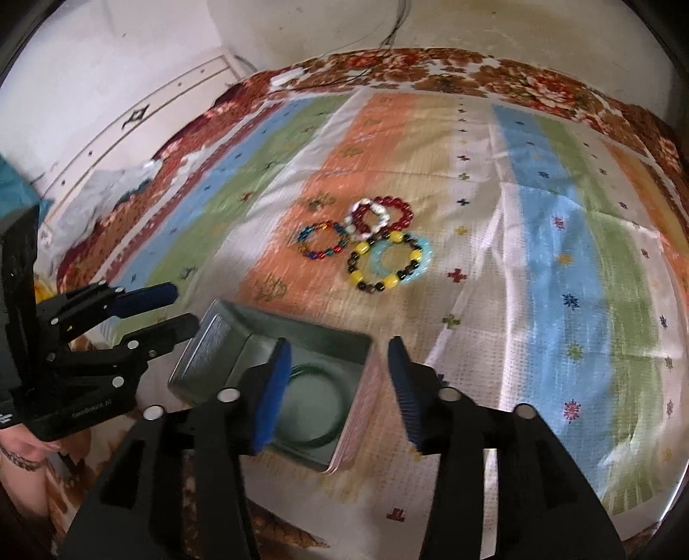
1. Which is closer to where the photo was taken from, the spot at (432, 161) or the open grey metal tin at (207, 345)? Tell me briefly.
The open grey metal tin at (207, 345), I think.
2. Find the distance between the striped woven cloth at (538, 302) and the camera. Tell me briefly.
Estimated at 0.216 m.
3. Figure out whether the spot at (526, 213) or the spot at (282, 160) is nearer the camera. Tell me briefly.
The nearer one is the spot at (526, 213).
